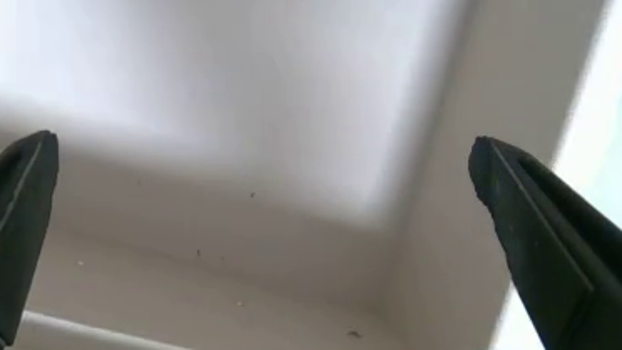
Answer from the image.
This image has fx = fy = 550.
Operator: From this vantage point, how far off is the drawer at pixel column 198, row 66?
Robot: Roughly 14 inches from the viewpoint.
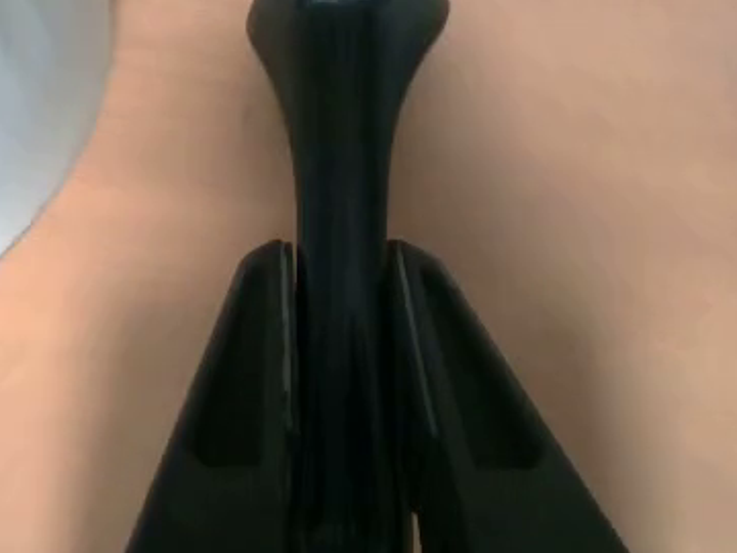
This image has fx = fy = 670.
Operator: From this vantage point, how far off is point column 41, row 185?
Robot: Roughly 6 inches from the viewpoint.
